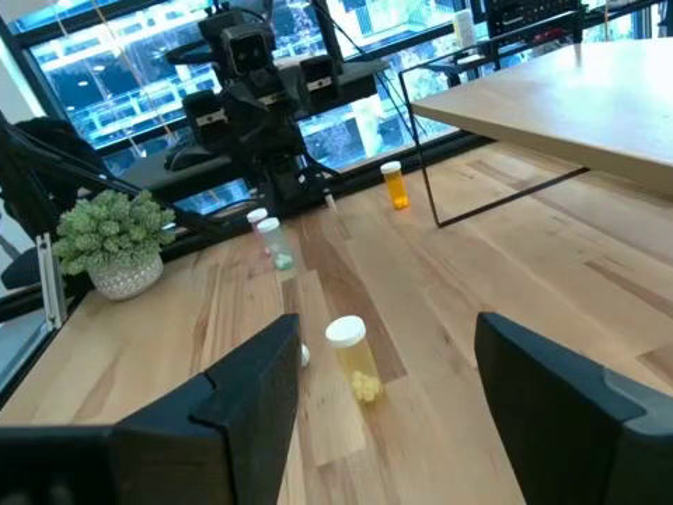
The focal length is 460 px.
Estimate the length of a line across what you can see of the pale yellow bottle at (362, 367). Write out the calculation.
Physical size ≈ 6.4 cm
Edge pixels: (340, 319), (377, 398)
Size in the image = √((377 - 340)² + (398 - 319)²) = 87 px
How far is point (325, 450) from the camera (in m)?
0.298
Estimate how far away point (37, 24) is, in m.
3.138
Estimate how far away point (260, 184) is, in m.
0.739
